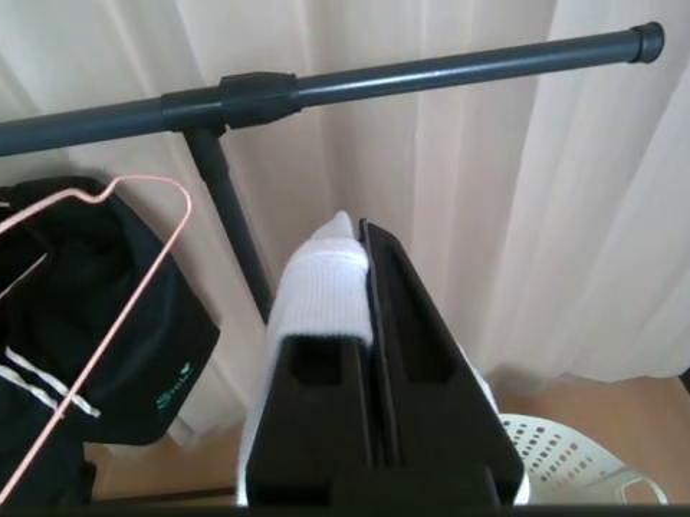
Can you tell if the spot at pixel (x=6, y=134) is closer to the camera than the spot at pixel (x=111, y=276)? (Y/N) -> Y
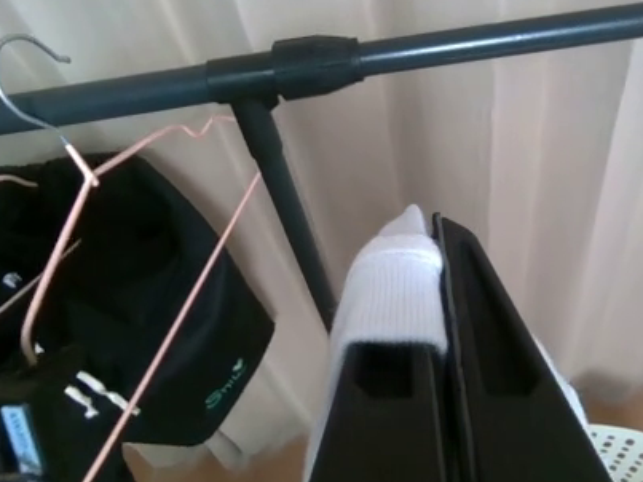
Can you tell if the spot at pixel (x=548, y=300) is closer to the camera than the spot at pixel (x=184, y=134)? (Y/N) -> N
